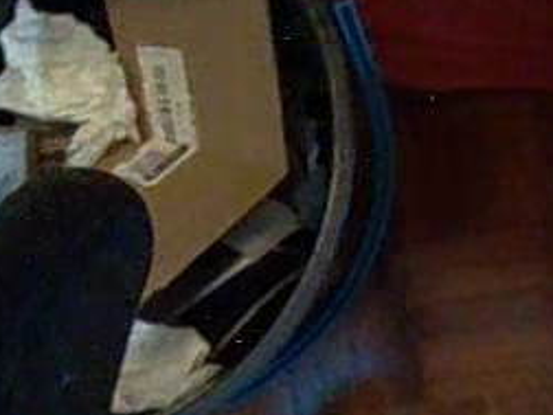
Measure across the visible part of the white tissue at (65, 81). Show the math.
Real size ≈ 6.3 cm
Endpoints: (37, 120), (98, 37)
Apparent size = sqrt((98 - 37)^2 + (120 - 37)^2) = 103 px
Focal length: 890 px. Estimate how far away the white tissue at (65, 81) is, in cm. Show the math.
Depth = focal length * real size / apparent size = 890 * 6.3 / 103 = 54.4 cm
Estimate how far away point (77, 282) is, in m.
0.082
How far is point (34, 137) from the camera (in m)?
0.560
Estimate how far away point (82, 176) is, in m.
0.097
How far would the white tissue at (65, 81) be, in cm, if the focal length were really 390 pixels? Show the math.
Depth = focal length * real size / apparent size = 390 * 6.3 / 103 = 23.9 cm
